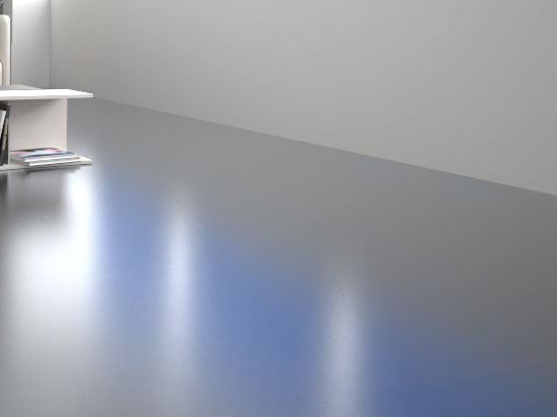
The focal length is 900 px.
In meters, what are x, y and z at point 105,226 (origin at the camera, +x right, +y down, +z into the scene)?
(-0.54, 0.06, 2.83)

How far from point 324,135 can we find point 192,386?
3.29m

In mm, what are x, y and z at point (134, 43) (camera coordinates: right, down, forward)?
(-1072, -1230, 6622)

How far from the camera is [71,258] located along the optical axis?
2453mm

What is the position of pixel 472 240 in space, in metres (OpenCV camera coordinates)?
(0.59, 0.09, 2.88)

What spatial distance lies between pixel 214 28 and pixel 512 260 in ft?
11.3

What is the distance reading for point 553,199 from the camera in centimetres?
360

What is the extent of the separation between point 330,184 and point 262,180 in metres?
0.28

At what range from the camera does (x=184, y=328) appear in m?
1.96

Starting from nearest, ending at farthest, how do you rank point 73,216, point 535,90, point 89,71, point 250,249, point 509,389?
point 509,389, point 250,249, point 73,216, point 535,90, point 89,71

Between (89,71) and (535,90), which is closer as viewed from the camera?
(535,90)

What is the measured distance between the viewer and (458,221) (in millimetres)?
3129

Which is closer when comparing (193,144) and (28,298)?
(28,298)

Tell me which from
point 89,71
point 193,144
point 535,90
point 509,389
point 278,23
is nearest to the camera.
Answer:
point 509,389

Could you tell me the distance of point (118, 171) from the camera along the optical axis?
384cm

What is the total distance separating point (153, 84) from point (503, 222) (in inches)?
149

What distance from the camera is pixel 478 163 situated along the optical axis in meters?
3.99

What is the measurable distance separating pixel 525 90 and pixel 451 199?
605 millimetres

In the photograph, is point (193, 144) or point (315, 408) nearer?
point (315, 408)

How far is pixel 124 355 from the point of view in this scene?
1.80 metres

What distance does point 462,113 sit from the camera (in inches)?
159

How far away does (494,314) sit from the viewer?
2.17 m

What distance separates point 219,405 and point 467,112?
2.69 metres
